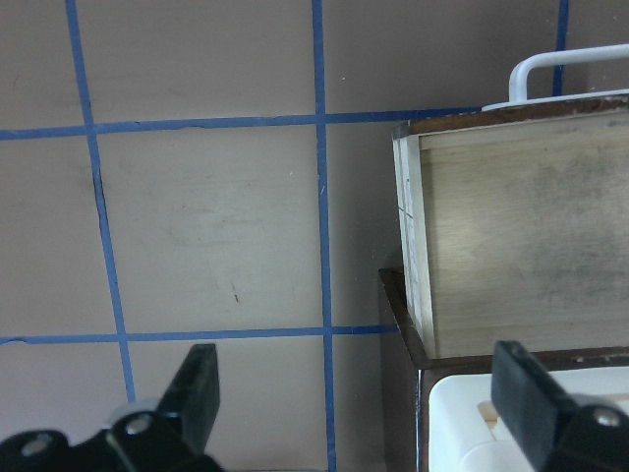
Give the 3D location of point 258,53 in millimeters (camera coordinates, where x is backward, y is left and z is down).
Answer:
(-457, 63, -180)

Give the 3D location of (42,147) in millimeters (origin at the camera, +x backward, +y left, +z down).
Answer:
(-481, 293, -92)

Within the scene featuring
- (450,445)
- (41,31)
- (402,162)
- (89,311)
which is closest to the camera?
(450,445)

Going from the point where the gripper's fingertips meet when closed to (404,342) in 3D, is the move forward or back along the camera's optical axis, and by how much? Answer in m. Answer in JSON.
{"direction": "forward", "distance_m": 0.184}

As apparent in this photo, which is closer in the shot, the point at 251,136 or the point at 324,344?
the point at 251,136

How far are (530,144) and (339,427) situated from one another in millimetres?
390

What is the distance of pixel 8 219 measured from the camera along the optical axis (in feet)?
1.639

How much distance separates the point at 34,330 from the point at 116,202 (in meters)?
0.188

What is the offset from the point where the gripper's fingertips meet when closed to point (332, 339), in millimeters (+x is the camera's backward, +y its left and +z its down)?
(-371, 0, 82)

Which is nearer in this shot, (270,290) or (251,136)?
(251,136)

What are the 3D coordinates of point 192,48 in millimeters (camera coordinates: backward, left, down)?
(-457, 129, -185)

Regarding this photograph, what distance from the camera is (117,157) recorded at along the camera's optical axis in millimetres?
483

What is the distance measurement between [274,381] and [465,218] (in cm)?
30.7

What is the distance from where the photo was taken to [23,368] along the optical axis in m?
0.543

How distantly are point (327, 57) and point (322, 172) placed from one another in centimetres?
11.4

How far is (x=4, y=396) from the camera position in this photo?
1.813 feet

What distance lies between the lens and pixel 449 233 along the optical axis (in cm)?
37.2

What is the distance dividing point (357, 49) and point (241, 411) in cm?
43.0

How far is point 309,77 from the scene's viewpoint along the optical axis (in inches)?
18.19

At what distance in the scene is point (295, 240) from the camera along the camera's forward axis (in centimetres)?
50.3

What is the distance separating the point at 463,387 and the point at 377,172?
25.5 centimetres

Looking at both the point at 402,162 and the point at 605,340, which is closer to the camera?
the point at 402,162

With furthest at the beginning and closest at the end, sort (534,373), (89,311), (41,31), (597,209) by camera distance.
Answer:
1. (89,311)
2. (41,31)
3. (597,209)
4. (534,373)

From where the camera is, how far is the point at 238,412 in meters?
0.554

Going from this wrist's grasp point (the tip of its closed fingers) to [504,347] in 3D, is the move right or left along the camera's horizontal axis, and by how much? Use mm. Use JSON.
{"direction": "right", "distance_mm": 42}

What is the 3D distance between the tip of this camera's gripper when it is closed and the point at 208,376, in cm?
5.2

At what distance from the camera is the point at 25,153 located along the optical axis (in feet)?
1.584
